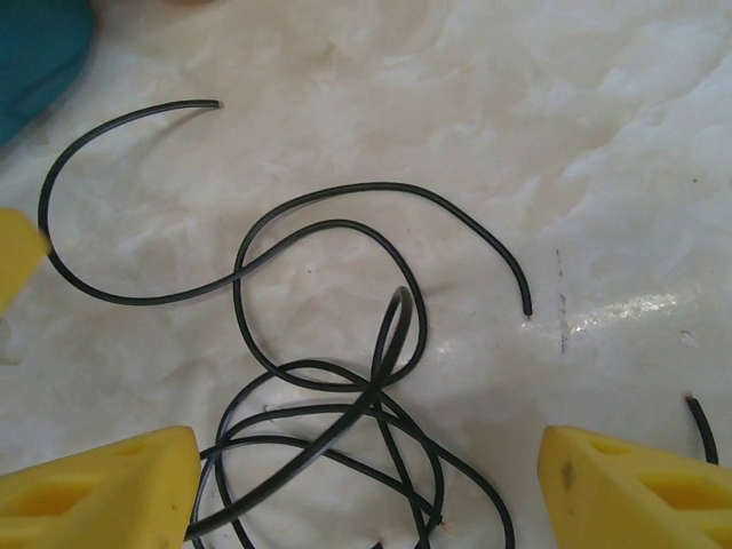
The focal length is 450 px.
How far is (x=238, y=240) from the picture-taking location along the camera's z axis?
0.642 ft

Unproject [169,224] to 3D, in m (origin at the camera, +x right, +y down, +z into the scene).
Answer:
(-0.090, -0.025, 0.205)

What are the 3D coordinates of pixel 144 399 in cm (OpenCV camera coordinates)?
(-9.8, 5.3, 19.8)

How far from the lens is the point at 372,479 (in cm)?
17.2

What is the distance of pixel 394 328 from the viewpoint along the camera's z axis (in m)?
0.176

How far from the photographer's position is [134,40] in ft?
0.722

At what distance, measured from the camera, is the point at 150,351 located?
7.88 inches

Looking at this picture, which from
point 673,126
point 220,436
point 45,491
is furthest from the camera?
point 220,436

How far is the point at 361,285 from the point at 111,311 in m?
0.120

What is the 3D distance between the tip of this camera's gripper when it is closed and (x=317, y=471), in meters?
0.095

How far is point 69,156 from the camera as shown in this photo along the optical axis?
221 millimetres

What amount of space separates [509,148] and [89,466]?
163 millimetres

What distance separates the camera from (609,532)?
0.227 ft

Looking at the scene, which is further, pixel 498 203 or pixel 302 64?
pixel 302 64

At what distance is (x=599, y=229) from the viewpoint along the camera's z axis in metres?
0.163

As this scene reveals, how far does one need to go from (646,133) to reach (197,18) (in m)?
0.203

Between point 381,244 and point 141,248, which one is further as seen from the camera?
point 141,248

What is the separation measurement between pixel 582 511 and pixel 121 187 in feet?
0.729

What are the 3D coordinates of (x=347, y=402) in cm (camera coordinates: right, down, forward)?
(-0.8, 4.8, 17.8)

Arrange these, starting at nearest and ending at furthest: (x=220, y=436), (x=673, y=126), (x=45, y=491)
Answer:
(x=45, y=491)
(x=673, y=126)
(x=220, y=436)

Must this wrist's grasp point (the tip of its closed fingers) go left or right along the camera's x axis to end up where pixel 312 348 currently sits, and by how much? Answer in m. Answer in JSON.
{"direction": "left", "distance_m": 0.022}

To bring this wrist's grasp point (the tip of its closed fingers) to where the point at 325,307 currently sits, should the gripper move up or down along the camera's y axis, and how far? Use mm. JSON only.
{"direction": "up", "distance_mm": 24}

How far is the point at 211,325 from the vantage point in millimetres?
195

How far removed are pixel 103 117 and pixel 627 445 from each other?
25.1 centimetres

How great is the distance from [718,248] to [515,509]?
0.115m

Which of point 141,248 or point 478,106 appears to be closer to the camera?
point 478,106

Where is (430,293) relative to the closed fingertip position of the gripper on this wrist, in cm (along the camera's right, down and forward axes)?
(2.4, -3.0, 8.1)
